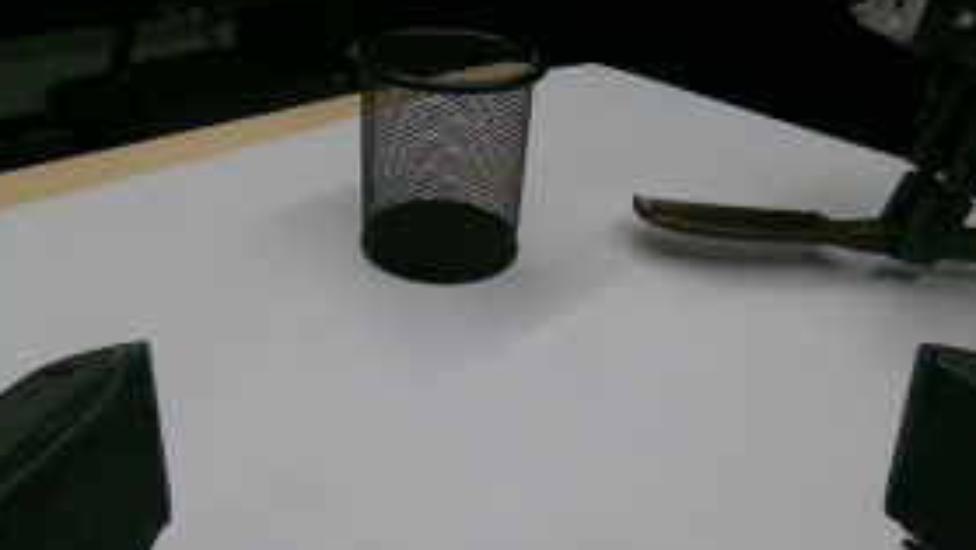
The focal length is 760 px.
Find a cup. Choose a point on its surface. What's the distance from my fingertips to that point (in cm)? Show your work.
Where the fingertips would meet: at (543, 422), depth ≈ 11.4 cm
Cup: at (442, 152), depth ≈ 33.4 cm
Ahead = object depth − fingertip depth = 33.4 − 11.4 = 22.0 cm
Right of the fingertips ≈ -2.6 cm
Down from the fingertips ≈ -10.4 cm
Distance = √(ahead² + right² + down²) = √(22.0² + (-2.6)² + (-10.4)²) = 24.5 cm
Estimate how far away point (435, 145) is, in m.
0.332
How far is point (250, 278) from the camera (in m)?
0.369
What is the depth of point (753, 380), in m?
0.331
